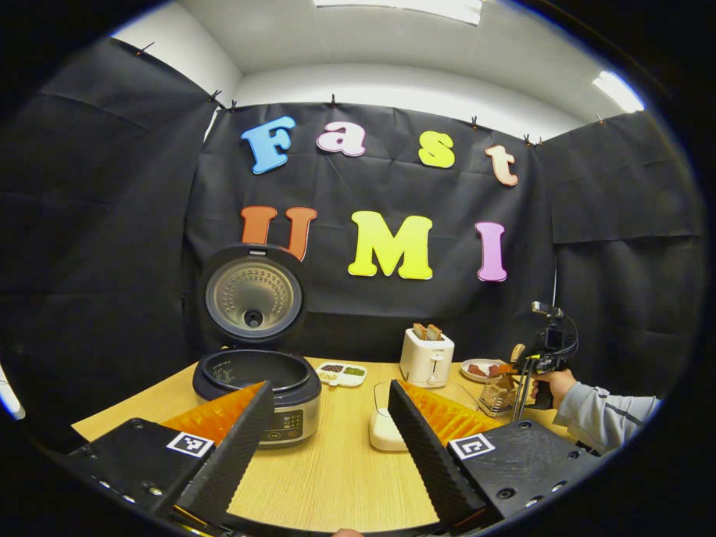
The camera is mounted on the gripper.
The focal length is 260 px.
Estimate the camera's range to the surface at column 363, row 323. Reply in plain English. The surface at column 363, row 323 has a depth from the camera of 93.9 cm.
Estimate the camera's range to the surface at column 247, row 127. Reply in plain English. The surface at column 247, row 127 has a depth from the camera of 96.6 cm.
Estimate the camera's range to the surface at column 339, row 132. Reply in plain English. The surface at column 339, row 132 has a depth from the camera of 99.8 cm.
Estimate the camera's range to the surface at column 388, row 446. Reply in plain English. The surface at column 388, row 446 has a depth from the camera of 33.8 cm.
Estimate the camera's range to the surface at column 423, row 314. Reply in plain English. The surface at column 423, row 314 has a depth from the camera of 93.8 cm.
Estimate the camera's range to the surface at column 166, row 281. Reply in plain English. The surface at column 166, row 281 has a depth from the camera of 78.4 cm.
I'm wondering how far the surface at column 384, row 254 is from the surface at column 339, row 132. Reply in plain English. The estimated distance from the surface at column 384, row 254 to the surface at column 339, row 132 is 67.7 cm.
